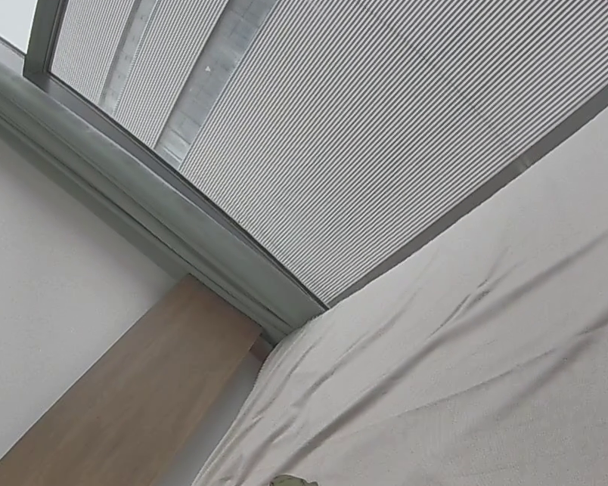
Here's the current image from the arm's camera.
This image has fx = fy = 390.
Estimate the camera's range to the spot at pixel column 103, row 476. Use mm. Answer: The spot at pixel column 103, row 476 is at a depth of 865 mm.
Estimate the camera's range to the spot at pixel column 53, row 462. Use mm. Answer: The spot at pixel column 53, row 462 is at a depth of 808 mm.
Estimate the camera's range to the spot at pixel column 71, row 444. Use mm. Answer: The spot at pixel column 71, row 444 is at a depth of 873 mm.
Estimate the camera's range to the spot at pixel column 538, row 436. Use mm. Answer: The spot at pixel column 538, row 436 is at a depth of 365 mm.
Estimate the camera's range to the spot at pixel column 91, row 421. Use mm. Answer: The spot at pixel column 91, row 421 is at a depth of 951 mm.
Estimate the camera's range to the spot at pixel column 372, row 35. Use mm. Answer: The spot at pixel column 372, row 35 is at a depth of 1120 mm.
